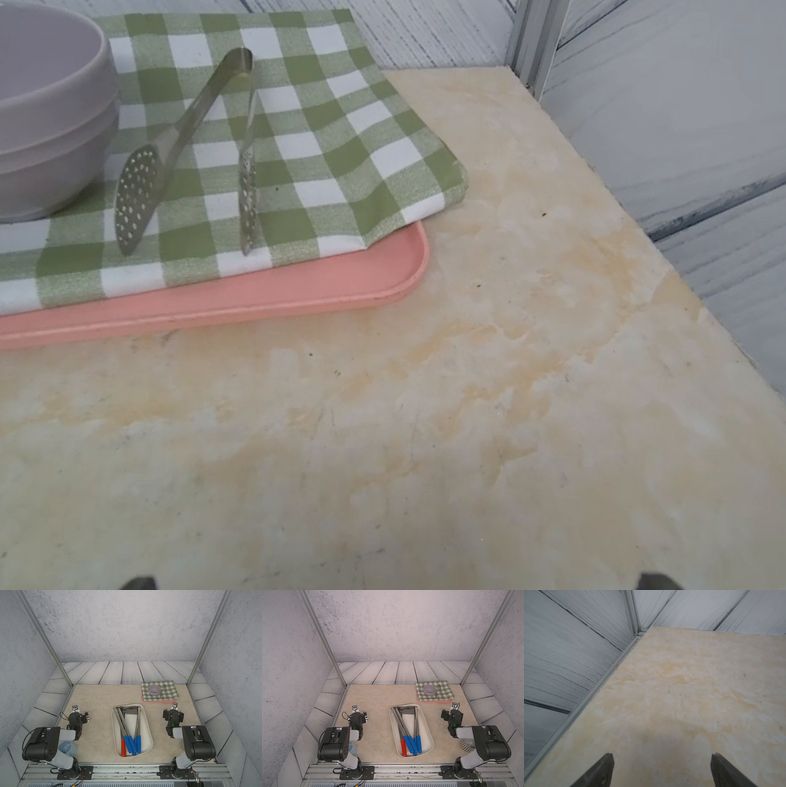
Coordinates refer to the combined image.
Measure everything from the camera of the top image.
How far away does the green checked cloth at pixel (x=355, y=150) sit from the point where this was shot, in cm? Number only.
27.5
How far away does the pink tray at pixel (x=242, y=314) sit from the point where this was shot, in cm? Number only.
20.5
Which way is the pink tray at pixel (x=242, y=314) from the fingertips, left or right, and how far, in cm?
left 6.9
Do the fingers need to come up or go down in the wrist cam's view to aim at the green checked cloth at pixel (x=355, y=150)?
up
